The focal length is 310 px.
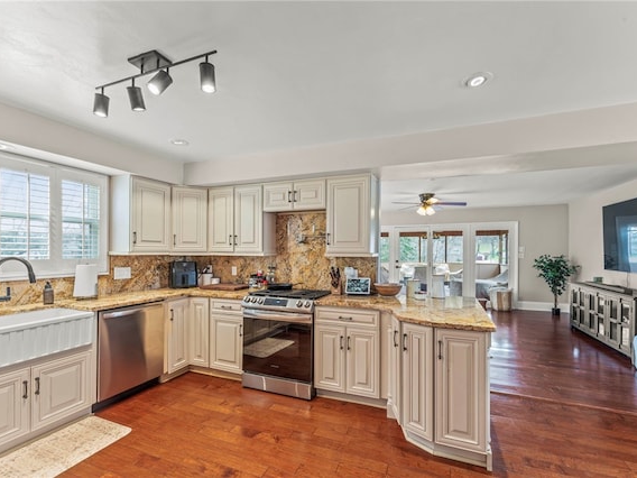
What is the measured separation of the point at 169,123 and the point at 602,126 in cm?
344

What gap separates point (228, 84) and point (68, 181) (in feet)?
7.38

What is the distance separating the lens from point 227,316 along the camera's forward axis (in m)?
3.40

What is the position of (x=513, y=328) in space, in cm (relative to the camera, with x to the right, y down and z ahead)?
(349, 159, 545)

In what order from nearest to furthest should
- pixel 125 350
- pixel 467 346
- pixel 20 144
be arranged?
pixel 467 346 → pixel 20 144 → pixel 125 350

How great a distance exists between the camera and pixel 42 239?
9.77 ft

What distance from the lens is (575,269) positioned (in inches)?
249

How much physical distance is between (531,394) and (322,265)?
2.48 meters

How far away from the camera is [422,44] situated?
162cm

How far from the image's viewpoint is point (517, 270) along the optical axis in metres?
7.12

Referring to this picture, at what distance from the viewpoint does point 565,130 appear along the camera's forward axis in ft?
7.69

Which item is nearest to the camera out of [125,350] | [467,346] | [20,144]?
[467,346]

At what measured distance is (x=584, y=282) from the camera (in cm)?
542

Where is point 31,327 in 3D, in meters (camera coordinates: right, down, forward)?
(-2.03, 0.63, 2.28)

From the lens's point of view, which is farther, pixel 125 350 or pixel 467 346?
pixel 125 350

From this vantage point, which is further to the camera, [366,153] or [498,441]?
[366,153]

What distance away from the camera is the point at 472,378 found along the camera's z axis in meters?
2.06

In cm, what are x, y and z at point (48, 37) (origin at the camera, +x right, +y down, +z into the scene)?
(-136, -102, 162)

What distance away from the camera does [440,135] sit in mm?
2724

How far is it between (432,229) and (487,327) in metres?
6.21

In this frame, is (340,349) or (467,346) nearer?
(467,346)

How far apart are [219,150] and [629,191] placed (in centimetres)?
587

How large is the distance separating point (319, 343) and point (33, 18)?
285 centimetres
